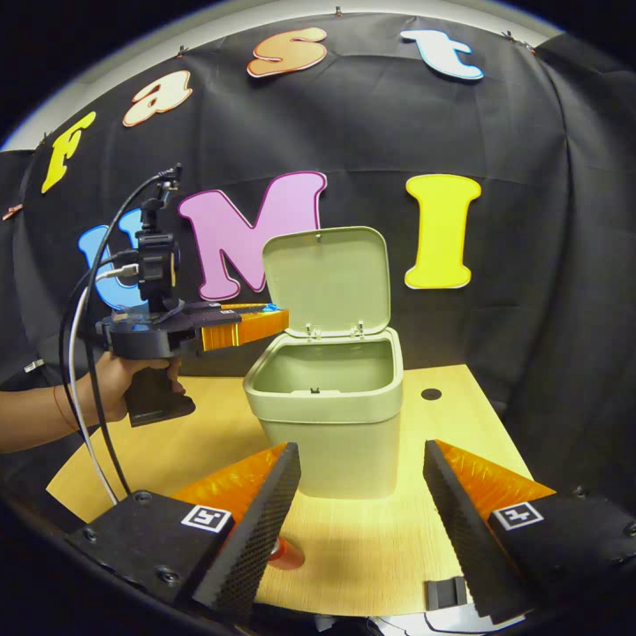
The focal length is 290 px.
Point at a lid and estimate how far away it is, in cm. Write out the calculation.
Pixel: (324, 263)
Opposite edges: (269, 289), (389, 276)
Size in pixels = √((389 − 269)² + (289 − 276)²) = 121 px
Actual size ≈ 18.7 cm
Depth = focal length × actual size ÷ size in pixels = 290 × 18.7 ÷ 121 = 44.8 cm
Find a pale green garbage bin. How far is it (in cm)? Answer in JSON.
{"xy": [324, 376], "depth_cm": 52.8}
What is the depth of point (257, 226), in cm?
55.0
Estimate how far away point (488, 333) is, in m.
0.71
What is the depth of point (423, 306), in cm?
66.2
